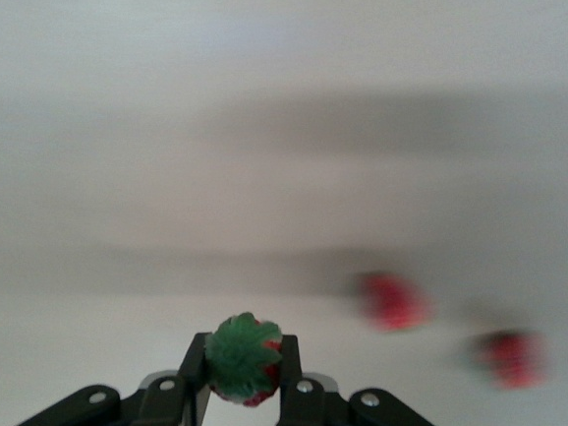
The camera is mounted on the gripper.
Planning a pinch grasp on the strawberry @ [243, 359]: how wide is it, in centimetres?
2.8 centimetres
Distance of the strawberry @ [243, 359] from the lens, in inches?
5.3 inches
